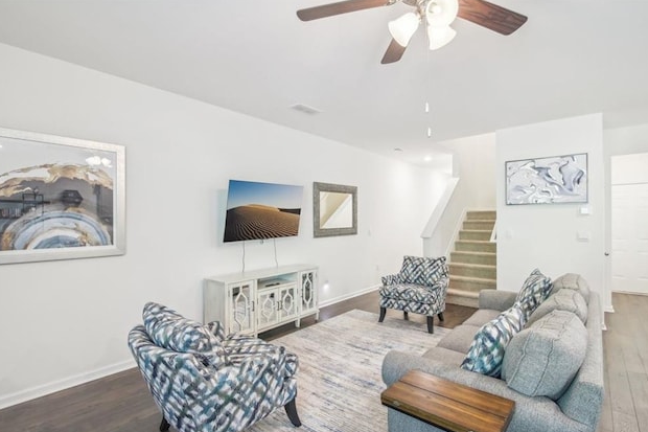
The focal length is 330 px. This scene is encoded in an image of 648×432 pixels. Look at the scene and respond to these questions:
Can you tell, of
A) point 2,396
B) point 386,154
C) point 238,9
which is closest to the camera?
point 238,9

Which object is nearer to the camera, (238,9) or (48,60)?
(238,9)

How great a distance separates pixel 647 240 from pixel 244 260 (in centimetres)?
657

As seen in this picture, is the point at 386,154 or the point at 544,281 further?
the point at 386,154

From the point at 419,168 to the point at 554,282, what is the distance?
5.17 m

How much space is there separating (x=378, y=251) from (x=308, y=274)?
2346 mm

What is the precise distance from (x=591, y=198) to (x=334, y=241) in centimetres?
327

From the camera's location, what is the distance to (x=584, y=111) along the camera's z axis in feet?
12.1

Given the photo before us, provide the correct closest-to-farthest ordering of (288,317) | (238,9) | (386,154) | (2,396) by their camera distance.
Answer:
1. (238,9)
2. (2,396)
3. (288,317)
4. (386,154)

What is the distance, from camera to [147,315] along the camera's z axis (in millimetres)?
1872

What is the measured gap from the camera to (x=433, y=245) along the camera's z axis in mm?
5254

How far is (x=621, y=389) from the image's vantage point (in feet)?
8.35

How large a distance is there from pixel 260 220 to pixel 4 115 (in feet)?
7.50

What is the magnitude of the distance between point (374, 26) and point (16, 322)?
10.6 feet

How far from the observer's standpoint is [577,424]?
125 cm

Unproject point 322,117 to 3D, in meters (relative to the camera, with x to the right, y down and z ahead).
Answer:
(-0.02, -1.18, 3.93)

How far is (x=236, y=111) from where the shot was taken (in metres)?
3.71

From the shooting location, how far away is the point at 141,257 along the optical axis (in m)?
2.96

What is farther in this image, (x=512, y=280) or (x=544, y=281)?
(x=512, y=280)

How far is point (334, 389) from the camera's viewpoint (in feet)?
8.33

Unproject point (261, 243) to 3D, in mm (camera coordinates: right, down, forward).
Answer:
(-782, 343, 4081)

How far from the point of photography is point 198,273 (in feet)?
11.1

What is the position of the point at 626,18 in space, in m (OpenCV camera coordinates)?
(1.83, -1.20, 2.01)
